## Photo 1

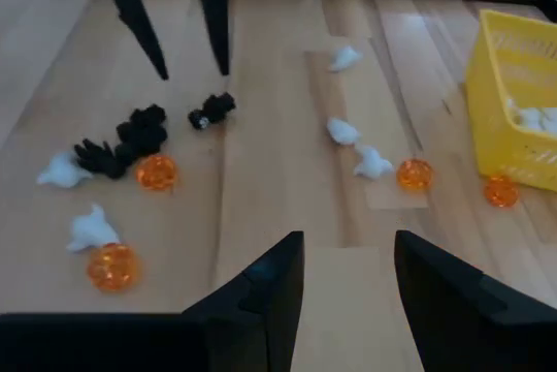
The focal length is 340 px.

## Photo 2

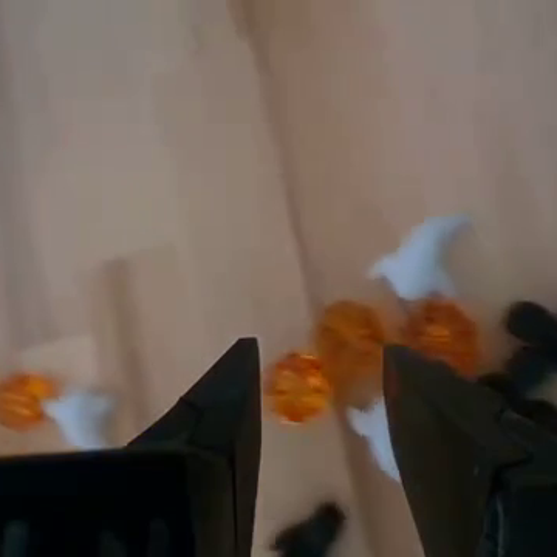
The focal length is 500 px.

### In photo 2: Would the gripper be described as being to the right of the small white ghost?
nope

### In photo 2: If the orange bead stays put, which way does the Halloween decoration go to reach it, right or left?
left

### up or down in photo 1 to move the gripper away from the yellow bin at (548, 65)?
down

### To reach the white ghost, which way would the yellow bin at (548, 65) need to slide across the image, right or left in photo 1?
left

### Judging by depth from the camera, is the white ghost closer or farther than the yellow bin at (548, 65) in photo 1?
closer

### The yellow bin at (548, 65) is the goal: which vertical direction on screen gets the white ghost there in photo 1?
up

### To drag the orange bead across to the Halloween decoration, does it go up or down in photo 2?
down

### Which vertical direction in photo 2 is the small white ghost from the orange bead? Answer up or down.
up

